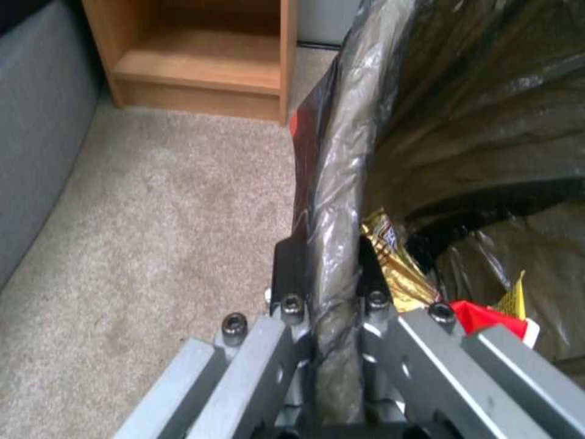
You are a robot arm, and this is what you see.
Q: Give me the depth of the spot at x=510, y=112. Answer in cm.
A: Estimated at 18.5 centimetres.
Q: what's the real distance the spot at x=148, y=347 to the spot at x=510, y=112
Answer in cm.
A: roughly 44.1 centimetres
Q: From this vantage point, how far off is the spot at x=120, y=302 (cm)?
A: 43.9 centimetres.
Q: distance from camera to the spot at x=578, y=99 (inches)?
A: Roughly 6.6 inches from the viewpoint.
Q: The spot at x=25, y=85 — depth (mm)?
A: It's 461 millimetres away.
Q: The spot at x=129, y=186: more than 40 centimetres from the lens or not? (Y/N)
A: Y
